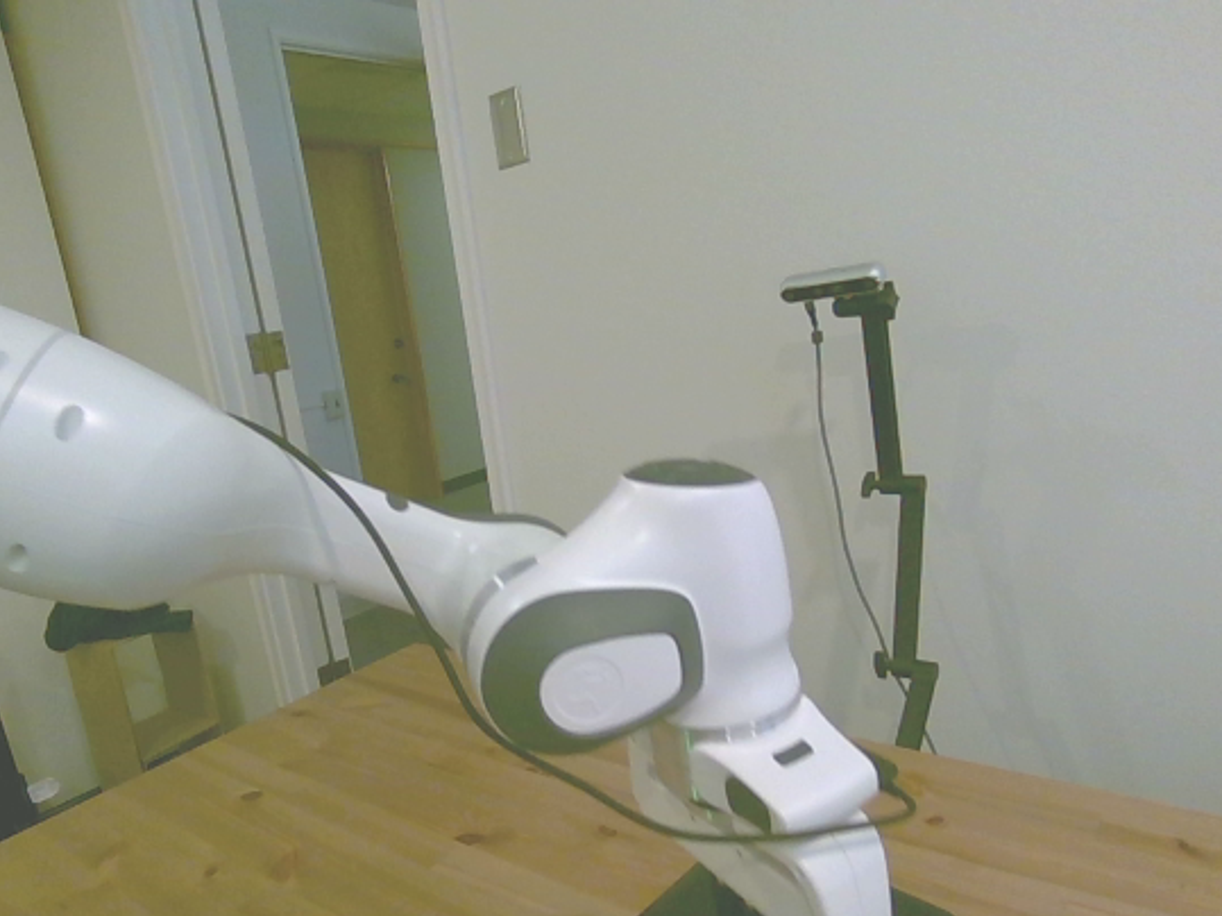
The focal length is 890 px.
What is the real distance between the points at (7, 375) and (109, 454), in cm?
4.4
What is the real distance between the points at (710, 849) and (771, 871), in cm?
6.1
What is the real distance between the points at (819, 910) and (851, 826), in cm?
4.3
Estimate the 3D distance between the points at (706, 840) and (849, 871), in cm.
11.5
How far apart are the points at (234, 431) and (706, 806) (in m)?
0.316
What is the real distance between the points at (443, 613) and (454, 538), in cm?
4.4
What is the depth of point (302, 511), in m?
0.468
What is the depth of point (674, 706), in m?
0.434
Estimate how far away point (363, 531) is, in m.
0.494
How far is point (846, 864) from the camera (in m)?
0.434
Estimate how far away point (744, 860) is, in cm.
50.0
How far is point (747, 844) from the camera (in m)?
0.496
